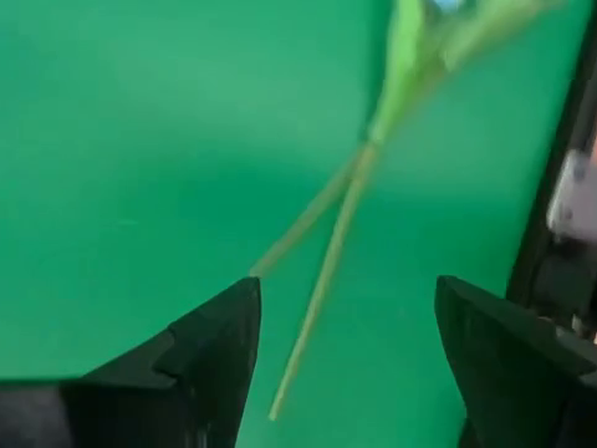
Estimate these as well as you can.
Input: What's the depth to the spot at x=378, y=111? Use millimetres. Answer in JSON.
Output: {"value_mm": 271}
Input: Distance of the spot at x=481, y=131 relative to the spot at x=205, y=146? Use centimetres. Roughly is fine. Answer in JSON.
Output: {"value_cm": 19}
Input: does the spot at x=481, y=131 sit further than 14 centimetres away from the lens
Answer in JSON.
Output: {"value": true}
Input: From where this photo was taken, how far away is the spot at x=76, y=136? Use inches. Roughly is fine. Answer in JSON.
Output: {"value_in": 10}
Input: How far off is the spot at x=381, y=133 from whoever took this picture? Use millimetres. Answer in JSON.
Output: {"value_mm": 274}
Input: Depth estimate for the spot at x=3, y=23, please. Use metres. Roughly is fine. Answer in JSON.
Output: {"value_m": 0.23}
